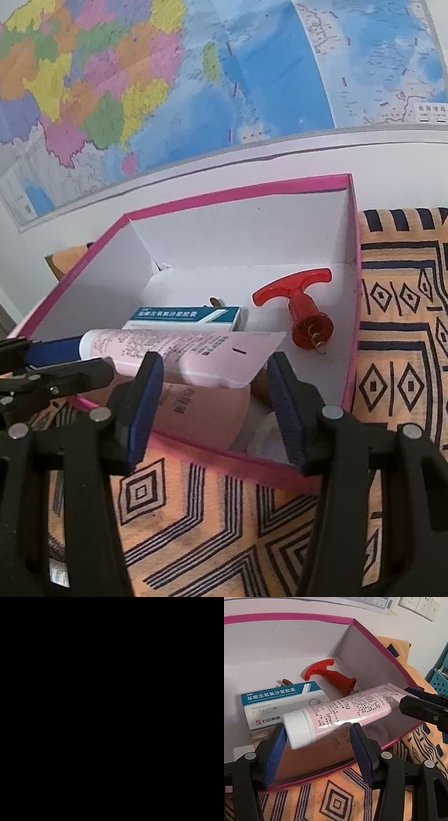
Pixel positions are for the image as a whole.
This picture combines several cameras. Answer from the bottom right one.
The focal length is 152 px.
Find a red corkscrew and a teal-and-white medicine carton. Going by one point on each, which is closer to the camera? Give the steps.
Red corkscrew: at (332, 676), depth ≈ 28.1 cm
Teal-and-white medicine carton: at (278, 706), depth ≈ 18.4 cm
Compare the depths: 18.4 < 28.1
Closer to the camera: teal-and-white medicine carton
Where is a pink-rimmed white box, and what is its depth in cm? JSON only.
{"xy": [278, 616], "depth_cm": 23.0}
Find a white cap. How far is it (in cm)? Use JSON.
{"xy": [299, 730], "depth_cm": 11.1}
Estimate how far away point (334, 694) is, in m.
0.28
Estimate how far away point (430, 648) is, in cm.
56.6
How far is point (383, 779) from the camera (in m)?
0.06
